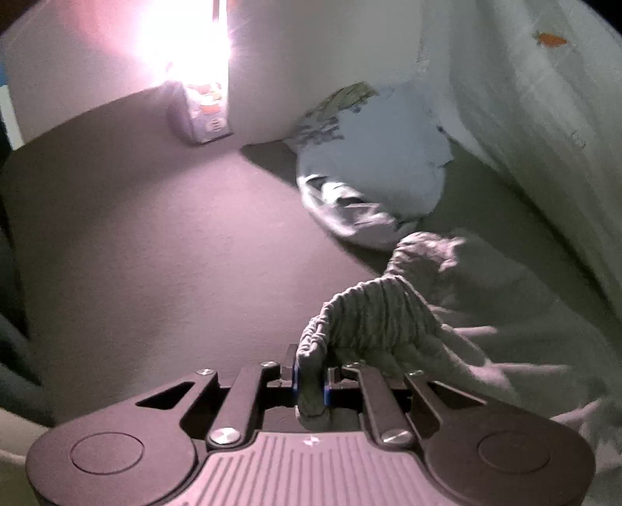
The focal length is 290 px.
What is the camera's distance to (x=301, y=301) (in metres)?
0.253

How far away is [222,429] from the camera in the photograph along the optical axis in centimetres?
6.4

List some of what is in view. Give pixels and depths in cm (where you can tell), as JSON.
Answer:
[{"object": "table", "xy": [155, 253], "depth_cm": 25.6}, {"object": "pale garment", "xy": [373, 311]}]

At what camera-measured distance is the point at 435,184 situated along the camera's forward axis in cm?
39.2

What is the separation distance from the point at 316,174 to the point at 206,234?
135mm

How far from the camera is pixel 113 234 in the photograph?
0.259 metres

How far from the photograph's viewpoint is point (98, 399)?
0.175 m

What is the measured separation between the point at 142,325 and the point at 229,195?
174 mm

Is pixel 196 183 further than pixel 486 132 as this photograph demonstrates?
No

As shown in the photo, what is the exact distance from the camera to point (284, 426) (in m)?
0.190

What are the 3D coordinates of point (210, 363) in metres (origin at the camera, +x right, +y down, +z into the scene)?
(-0.078, 0.061, 0.211)

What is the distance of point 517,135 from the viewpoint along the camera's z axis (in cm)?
39.2

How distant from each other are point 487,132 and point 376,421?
0.611 meters

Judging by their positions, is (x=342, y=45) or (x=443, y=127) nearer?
(x=342, y=45)

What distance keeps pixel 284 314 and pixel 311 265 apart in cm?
5.9

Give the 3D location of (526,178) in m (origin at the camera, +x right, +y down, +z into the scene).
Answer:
(0.408, -0.202, 0.423)

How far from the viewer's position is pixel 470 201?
0.395 m

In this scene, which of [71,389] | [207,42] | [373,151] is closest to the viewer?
[71,389]
